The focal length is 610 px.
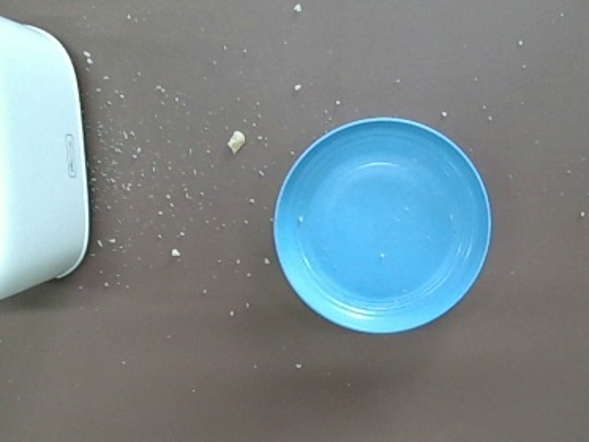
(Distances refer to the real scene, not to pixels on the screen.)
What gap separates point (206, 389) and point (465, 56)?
405mm

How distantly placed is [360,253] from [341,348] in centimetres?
9.8

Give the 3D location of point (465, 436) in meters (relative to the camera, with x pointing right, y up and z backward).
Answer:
(0.173, -0.218, -0.598)

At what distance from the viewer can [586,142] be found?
22.04 inches

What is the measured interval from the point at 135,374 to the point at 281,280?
0.179m

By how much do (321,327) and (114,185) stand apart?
241mm

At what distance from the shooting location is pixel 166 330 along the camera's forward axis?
0.607 m

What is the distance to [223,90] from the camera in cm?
57.7

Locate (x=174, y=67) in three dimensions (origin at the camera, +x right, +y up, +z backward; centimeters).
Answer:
(-11.0, 14.1, -57.8)

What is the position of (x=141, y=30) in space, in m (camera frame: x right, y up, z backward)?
(-0.139, 0.173, -0.576)

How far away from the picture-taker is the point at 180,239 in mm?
596

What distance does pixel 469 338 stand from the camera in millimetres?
587

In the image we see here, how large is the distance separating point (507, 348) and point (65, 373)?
44.3cm

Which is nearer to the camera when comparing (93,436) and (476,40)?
(476,40)

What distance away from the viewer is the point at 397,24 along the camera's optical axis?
1.837 ft

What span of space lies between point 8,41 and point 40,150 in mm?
82

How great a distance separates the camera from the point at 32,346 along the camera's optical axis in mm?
618

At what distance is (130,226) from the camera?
0.597 meters

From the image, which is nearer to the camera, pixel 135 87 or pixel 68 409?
pixel 135 87

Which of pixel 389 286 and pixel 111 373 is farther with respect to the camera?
pixel 111 373

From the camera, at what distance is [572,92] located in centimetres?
55.6
